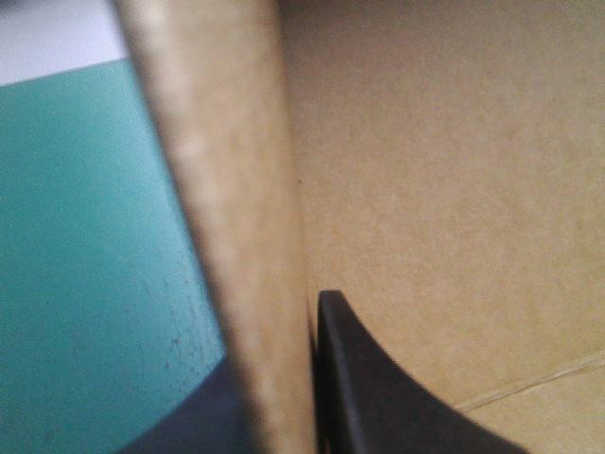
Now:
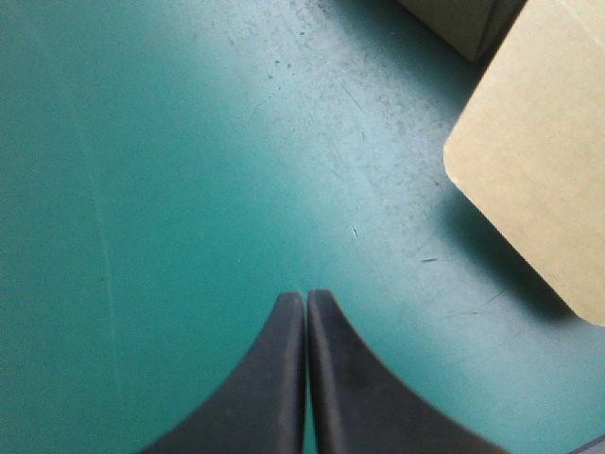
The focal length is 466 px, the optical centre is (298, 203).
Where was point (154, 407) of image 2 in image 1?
out of view
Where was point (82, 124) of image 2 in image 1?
out of view
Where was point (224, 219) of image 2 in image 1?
out of view
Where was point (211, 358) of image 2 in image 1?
out of view
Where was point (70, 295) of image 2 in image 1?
out of view
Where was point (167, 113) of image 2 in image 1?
out of view
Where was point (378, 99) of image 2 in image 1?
out of view
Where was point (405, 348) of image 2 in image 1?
out of view
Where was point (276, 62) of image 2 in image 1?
out of view
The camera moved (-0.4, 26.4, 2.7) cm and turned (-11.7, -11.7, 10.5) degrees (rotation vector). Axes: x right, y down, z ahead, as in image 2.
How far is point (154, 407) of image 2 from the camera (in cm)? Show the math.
Same point in image 1: out of view, so can't triangulate
Estimated depth ≈ 31.9 cm
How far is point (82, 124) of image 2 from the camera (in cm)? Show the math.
Same point in image 1: out of view, so can't triangulate
Estimated depth ≈ 38.9 cm
